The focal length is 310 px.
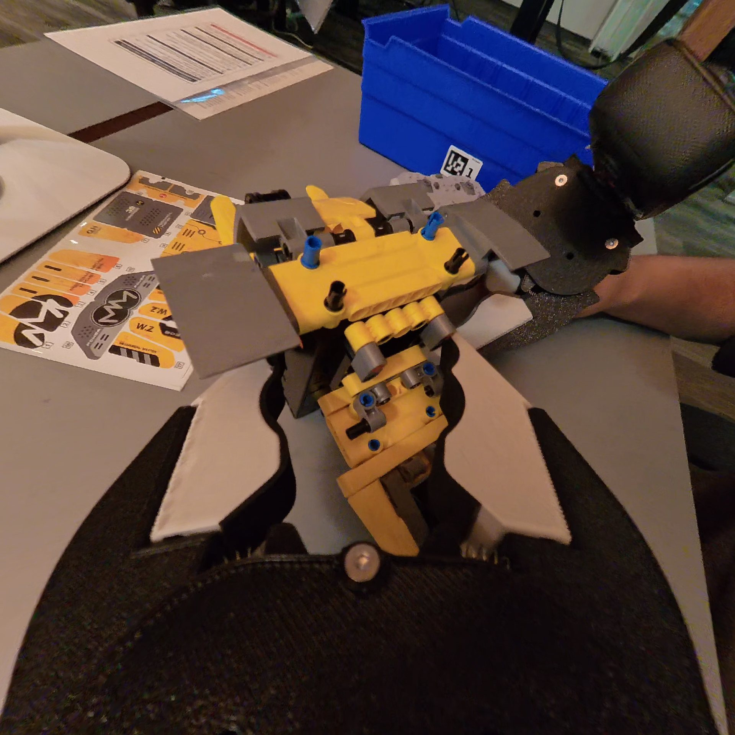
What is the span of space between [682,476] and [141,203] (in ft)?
1.587

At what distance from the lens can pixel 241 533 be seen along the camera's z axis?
0.063m

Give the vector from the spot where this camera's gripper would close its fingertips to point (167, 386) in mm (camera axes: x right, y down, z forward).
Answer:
(-123, 26, 36)

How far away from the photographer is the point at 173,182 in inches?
10.95

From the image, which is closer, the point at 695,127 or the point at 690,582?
the point at 695,127

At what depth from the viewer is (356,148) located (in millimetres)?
375

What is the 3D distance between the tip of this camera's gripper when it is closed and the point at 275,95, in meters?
0.434

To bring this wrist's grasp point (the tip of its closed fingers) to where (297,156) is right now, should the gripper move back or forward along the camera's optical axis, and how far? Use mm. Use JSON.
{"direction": "forward", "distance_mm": 188}

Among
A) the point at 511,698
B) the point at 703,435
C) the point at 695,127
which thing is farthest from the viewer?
the point at 703,435

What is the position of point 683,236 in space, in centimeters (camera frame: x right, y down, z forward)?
(215.0, -89.1, 210.1)

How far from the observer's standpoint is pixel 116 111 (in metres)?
0.312

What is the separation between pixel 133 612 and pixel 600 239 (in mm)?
229

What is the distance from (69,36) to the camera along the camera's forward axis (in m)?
0.359

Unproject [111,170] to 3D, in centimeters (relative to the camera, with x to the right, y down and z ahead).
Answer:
(-21.9, -16.9, 26.4)

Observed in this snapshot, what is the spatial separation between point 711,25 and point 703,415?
2.521 metres

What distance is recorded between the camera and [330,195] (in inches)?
12.50

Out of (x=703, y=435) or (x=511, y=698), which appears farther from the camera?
(x=703, y=435)

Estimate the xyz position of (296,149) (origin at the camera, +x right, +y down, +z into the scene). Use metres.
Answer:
(-0.080, -0.244, 0.346)

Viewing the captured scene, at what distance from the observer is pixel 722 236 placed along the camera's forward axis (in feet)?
7.328

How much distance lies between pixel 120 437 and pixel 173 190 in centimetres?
22.4

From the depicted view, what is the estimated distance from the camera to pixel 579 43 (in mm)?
4119

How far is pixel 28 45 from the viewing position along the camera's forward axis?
0.334 metres

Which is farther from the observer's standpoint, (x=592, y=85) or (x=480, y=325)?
(x=592, y=85)

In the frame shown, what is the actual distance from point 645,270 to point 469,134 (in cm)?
21.0

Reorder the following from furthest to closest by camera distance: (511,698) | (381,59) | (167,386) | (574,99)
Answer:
(574,99) > (381,59) > (167,386) > (511,698)

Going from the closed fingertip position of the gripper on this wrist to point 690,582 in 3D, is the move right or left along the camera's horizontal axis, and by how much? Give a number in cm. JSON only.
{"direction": "right", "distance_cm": 20.5}

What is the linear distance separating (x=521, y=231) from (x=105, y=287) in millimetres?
260
